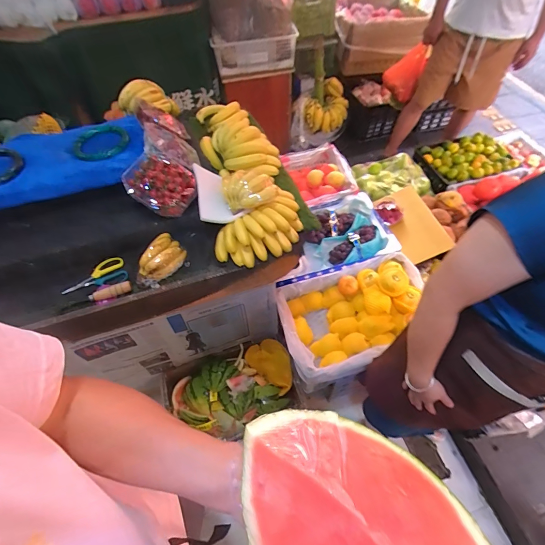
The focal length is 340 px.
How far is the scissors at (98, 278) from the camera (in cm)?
81.4
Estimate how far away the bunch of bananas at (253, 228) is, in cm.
80.3
